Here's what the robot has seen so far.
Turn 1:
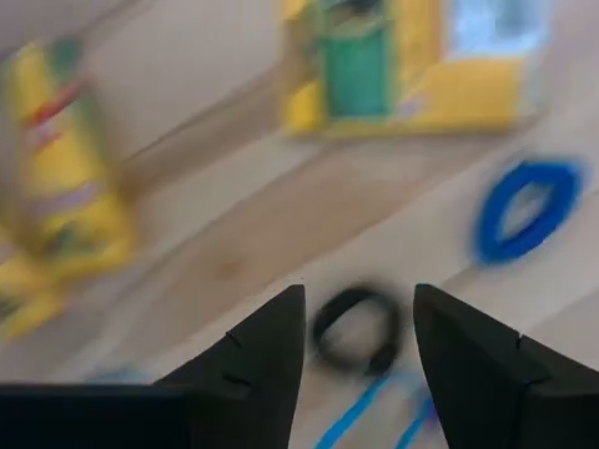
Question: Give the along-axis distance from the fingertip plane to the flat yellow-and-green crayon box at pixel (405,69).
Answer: approximately 9.0 centimetres

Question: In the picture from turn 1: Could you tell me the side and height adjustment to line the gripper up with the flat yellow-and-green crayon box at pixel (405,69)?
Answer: right: 2.3 centimetres, up: 6.0 centimetres

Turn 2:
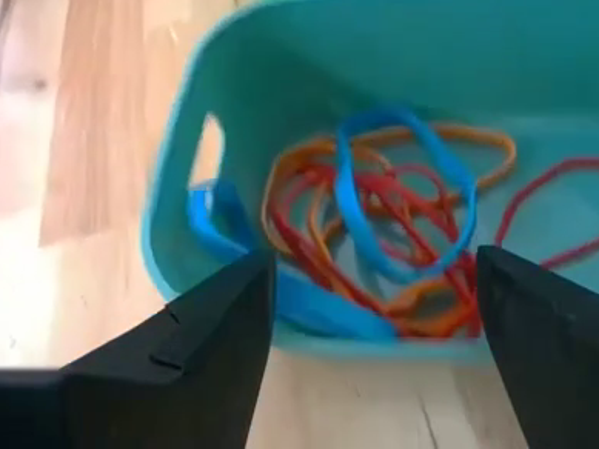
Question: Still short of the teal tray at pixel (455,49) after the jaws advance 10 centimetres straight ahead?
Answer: no

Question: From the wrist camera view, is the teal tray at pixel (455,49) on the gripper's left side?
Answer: no

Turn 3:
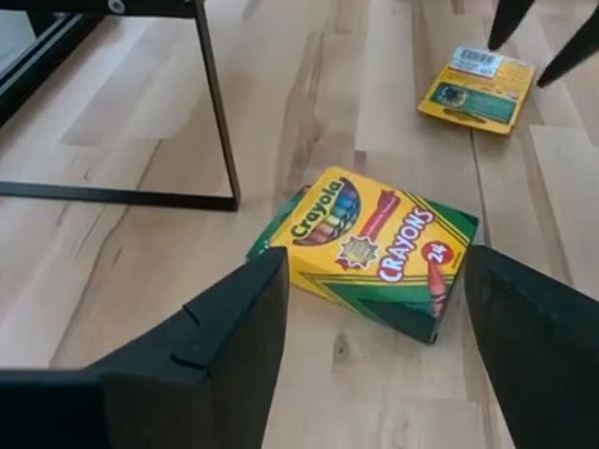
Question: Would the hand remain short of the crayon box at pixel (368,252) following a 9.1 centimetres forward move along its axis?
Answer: yes

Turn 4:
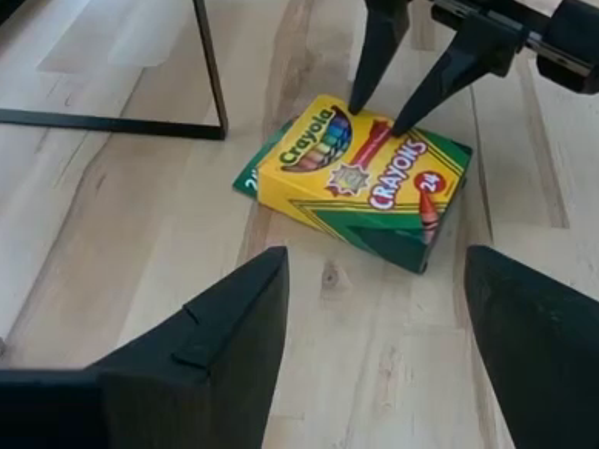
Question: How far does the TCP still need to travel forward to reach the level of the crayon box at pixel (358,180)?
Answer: approximately 14.4 centimetres

